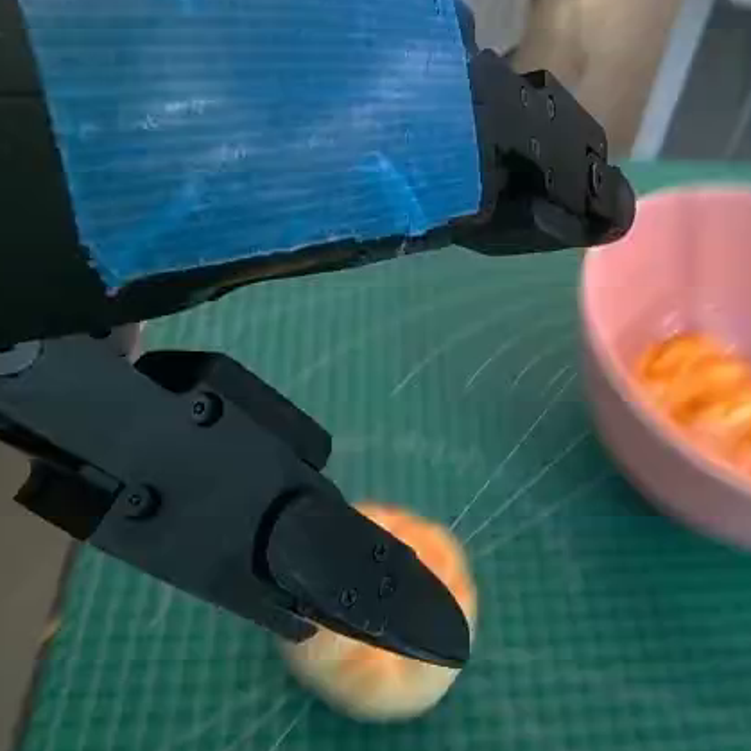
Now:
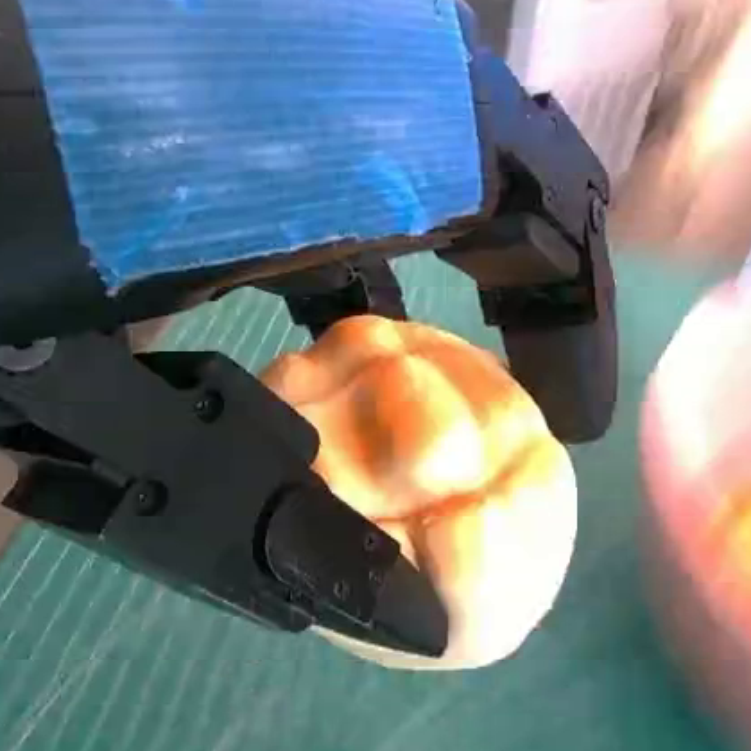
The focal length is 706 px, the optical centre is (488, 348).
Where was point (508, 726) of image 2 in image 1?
[505, 520]
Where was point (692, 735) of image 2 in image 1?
[630, 507]
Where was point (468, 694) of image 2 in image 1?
[474, 504]
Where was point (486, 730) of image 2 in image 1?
[491, 524]
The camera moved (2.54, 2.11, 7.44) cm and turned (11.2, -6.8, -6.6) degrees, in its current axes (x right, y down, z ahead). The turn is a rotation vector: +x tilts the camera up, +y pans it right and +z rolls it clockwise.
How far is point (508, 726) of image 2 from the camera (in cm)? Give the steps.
Same point in image 1: (505, 520)
Lens distortion: small
With the camera's turn undone = (505, 520) rotated by (-11.2, 6.8, 6.6) degrees = (564, 684)
Disparity in x = 564 - 508 = 56 px
Pixels from centre = 564 - 488 = 76 px
Depth = (focal length · move right - pixels from centre · move ahead) / disparity = (706 · 2.54 - 76 · 7.44) / 56 = (1793.24 - 565.44) / 56 = 1227.8 / 56 = 21.9 cm
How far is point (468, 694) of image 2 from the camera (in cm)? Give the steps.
Same point in image 1: (474, 504)
Lens distortion: small
With the camera's turn undone = (474, 504) rotated by (-11.2, 6.8, 6.6) degrees = (532, 660)
Disparity in x = 532 - 468 = 64 px
Pixels from centre = 532 - 488 = 44 px
Depth = (focal length · move right - pixels from centre · move ahead) / disparity = (706 · 2.54 - 44 · 7.44) / 64 = (1793.24 - 327.36) / 64 = 1465.88 / 64 = 22.9 cm
